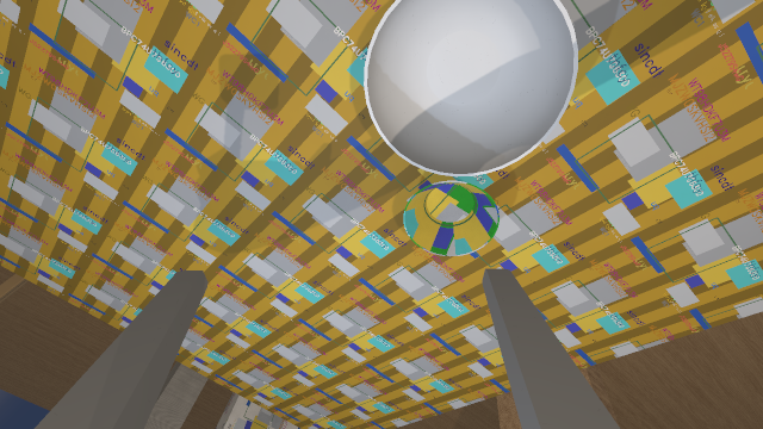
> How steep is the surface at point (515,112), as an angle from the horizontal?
44 degrees
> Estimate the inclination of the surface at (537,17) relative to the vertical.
36 degrees
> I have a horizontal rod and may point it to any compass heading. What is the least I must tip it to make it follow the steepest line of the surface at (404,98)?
40 degrees
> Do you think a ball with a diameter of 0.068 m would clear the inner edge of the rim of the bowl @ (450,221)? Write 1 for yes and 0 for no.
1
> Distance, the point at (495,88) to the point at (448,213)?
0.153 m
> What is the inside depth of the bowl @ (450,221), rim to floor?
0.035 m
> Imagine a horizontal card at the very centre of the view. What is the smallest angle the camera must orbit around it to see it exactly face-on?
37 degrees
